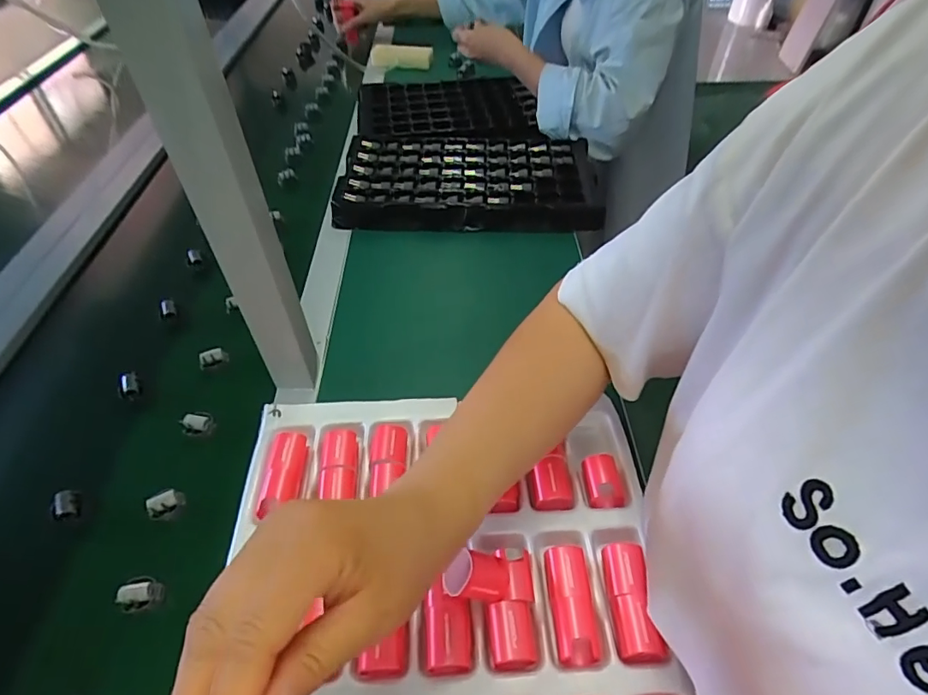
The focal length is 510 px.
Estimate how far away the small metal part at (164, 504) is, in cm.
42.9
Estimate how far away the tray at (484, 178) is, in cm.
75.4
